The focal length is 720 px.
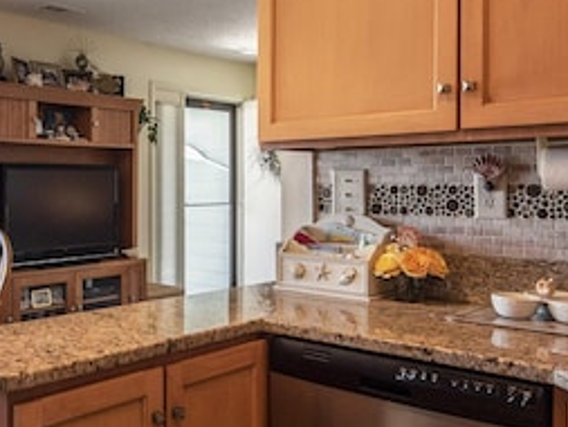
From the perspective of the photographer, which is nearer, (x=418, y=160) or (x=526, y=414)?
(x=526, y=414)

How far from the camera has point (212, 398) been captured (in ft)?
5.14

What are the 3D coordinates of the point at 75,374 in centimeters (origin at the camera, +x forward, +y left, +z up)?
(125, 38, -29)

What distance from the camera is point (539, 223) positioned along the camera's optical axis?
206 cm

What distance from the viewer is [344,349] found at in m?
1.61

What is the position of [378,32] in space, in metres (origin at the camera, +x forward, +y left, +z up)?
(1.94, -0.22, 0.46)

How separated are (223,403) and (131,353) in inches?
12.7

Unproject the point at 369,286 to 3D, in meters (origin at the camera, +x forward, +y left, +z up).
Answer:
(2.08, -0.22, -0.21)

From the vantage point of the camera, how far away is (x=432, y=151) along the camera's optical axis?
7.30 feet

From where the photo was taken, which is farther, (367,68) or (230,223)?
(230,223)

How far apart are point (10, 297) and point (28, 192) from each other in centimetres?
73

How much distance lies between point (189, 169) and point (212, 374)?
188 inches

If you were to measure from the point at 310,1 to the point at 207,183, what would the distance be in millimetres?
4495

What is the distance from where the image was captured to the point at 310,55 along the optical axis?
206cm

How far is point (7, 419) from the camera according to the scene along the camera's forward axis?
3.76 feet

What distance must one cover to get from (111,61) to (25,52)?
0.79m

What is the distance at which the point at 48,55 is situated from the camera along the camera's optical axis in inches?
192

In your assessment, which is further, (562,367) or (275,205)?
(275,205)

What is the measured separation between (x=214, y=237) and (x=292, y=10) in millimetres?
4616

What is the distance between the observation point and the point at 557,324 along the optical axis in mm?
1798

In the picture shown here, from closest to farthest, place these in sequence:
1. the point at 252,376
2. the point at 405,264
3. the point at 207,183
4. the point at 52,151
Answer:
the point at 252,376 → the point at 405,264 → the point at 52,151 → the point at 207,183

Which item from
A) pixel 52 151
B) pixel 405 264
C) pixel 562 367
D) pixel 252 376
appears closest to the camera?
pixel 562 367

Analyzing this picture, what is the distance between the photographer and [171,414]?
1461 millimetres
